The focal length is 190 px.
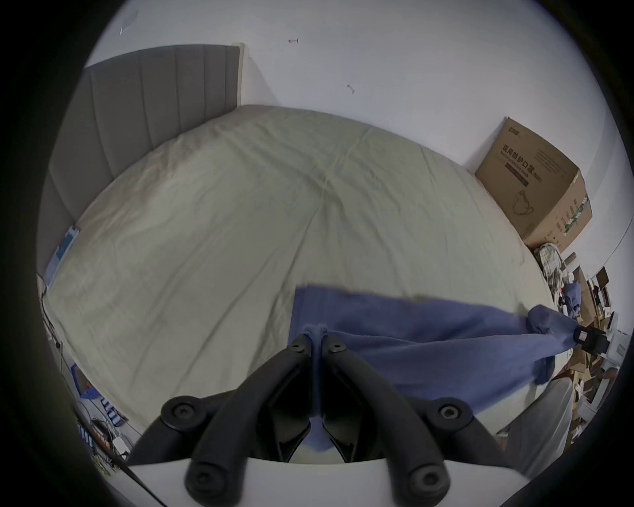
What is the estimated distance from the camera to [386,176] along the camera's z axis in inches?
16.74

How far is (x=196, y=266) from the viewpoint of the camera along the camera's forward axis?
0.645 ft

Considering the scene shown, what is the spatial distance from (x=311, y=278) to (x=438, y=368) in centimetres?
18.2

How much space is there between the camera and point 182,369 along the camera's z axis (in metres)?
0.125

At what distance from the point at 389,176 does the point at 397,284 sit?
1.054 feet

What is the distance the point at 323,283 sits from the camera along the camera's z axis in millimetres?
216

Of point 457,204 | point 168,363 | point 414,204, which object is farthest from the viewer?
point 457,204

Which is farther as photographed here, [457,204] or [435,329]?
[457,204]

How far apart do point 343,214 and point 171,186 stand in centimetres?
33.2

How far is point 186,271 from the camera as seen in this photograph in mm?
189

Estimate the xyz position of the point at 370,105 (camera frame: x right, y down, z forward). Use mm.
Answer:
(275, -775, 747)

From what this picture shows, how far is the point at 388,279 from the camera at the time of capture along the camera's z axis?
0.778 feet

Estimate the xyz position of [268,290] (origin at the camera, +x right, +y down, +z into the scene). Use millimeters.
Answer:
(-54, 39, 197)

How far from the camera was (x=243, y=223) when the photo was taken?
25.0cm

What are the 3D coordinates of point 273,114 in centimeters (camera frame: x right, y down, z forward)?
(-19.0, -61.0, 65.3)

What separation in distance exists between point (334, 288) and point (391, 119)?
1.022m

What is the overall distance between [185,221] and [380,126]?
1031 millimetres

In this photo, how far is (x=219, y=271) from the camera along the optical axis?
0.199 metres

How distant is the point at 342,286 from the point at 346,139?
54.3 cm

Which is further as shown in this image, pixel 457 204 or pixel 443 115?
pixel 443 115

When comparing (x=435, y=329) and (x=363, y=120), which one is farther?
(x=363, y=120)

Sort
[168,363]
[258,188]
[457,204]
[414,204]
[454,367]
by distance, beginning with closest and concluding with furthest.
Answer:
1. [168,363]
2. [454,367]
3. [258,188]
4. [414,204]
5. [457,204]

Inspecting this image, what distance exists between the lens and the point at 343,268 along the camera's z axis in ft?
0.767
